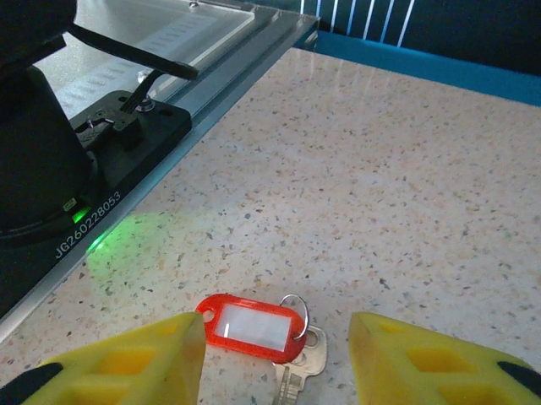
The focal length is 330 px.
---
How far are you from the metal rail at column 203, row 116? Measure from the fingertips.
0.183 metres in a straight line.

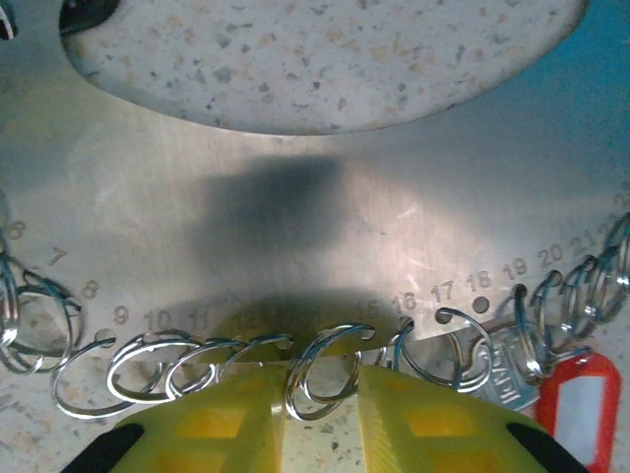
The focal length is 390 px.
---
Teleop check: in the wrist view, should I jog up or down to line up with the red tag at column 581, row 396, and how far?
The red tag at column 581, row 396 is 0.016 metres down.

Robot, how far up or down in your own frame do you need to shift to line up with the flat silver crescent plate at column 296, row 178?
Should be 0.045 metres up.

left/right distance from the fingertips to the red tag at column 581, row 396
0.074 metres to the right to line up with the red tag at column 581, row 396.

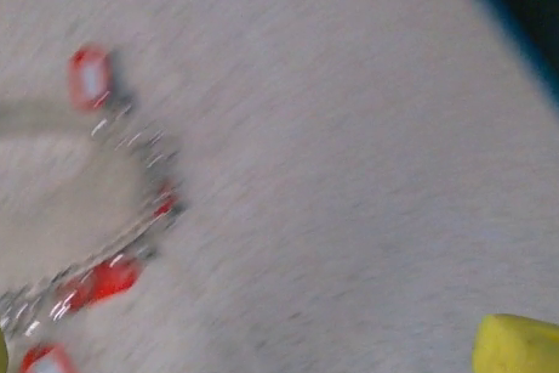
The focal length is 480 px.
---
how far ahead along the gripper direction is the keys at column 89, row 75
0.256 metres from the fingertips.

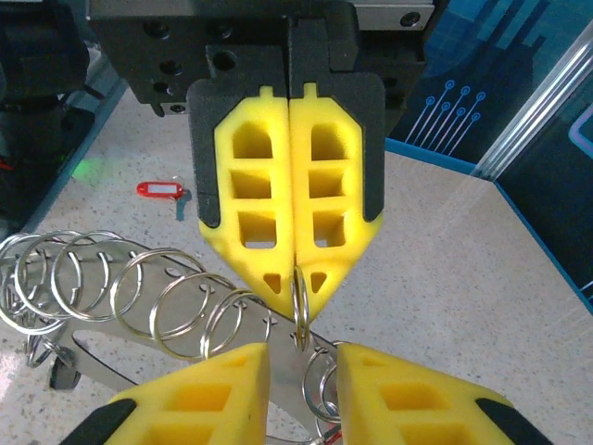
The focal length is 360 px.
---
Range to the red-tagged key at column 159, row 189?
0.400 metres or so.

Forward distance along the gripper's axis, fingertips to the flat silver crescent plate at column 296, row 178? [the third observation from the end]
Approx. 0.019 metres.

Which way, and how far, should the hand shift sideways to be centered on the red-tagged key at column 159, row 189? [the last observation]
My estimate is 0.155 metres to the left.

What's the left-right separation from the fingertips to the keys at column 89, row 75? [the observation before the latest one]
0.102 metres to the left, approximately.

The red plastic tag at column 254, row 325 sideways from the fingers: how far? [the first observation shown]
0.009 metres to the left, more or less.

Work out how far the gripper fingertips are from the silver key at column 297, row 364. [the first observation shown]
I'd put it at 0.049 metres.

